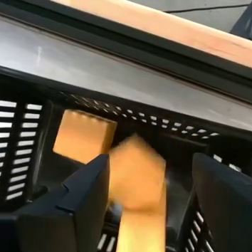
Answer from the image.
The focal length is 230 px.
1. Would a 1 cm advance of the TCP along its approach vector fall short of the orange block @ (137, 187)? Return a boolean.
True
